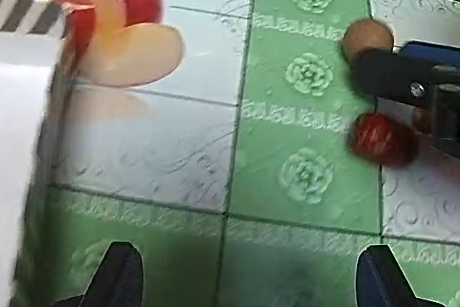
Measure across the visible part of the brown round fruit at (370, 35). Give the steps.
Actual span ≈ 2.3 cm
Opposite edges: (341, 45), (391, 29)
Span in the image = sqrt((391 - 341)^2 + (45 - 29)^2) = 52 px
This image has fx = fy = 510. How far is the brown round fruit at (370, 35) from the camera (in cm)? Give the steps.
Distance = focal length * actual span / span in the image = 510 * 2.3 / 52 = 22.6 cm
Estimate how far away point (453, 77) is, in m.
0.153
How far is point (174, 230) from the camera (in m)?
0.175
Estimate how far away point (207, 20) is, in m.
0.227
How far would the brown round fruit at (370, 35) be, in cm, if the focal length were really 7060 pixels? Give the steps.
Distance = focal length * actual span / span in the image = 7060 * 2.3 / 52 = 312.3 cm
